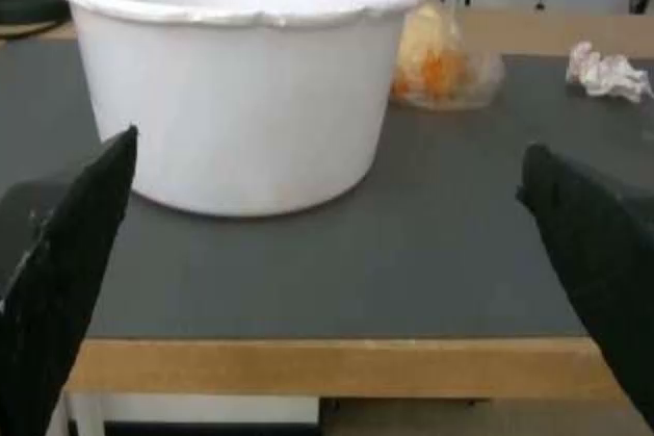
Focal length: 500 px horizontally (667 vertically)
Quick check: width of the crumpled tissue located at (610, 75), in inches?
approximately 1.6 in
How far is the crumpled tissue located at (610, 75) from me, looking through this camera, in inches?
approximately 18.4 in
